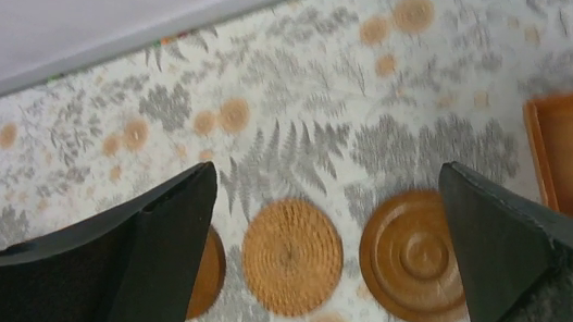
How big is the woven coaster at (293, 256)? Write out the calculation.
True span ≈ 10.7 cm
Edges: (293, 197), (293, 316)
Span in the image = 316 - 197 = 119 px
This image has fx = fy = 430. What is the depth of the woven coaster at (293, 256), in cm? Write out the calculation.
Distance from the camera = focal length * true span / span in the image = 430 * 10.7 / 119 = 38.7 cm
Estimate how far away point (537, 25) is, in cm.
35.7
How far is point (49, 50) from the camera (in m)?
0.584
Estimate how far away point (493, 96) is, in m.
0.360
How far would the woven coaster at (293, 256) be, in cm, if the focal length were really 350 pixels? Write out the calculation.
Distance from the camera = focal length * true span / span in the image = 350 * 10.7 / 119 = 31.5 cm
